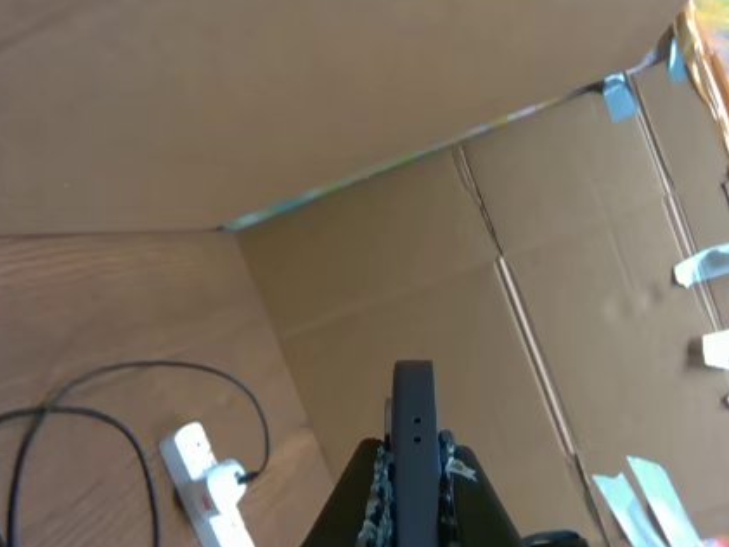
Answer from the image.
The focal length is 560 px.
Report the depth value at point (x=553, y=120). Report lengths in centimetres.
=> 92.5 cm.
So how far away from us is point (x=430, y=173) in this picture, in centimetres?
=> 98.2 cm.
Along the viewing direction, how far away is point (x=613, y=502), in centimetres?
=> 95.3 cm.
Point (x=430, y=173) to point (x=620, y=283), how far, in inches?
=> 14.9 in.
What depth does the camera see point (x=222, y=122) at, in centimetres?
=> 51.1 cm.
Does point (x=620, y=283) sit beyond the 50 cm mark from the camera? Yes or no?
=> Yes.
